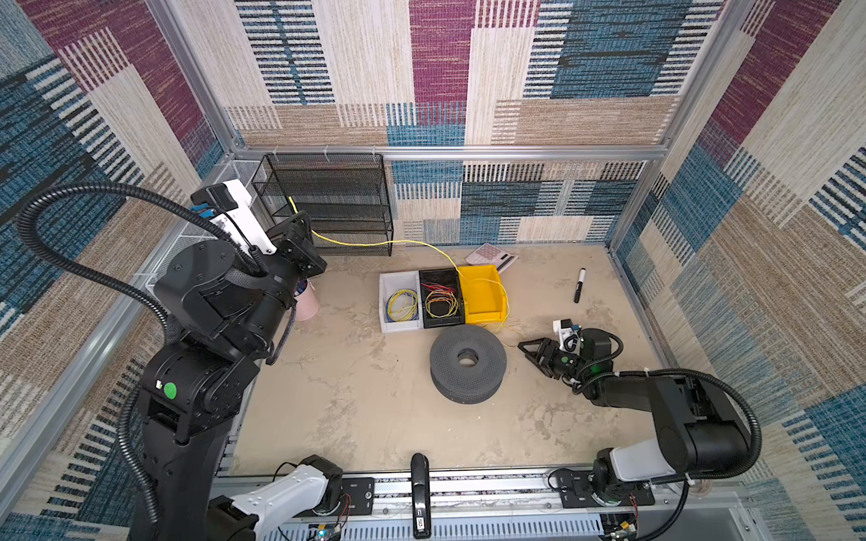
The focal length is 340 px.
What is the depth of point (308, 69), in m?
0.812
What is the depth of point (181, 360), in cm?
32.1
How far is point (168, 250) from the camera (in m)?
0.688
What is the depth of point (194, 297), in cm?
28.7
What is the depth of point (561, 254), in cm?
123.4
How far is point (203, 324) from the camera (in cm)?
30.2
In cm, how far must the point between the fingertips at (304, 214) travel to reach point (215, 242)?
18.3
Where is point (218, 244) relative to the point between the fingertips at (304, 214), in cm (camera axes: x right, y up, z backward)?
-1.1, -6.2, 17.5
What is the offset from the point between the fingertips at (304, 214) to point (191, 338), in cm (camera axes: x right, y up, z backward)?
-6.5, -15.5, 13.5
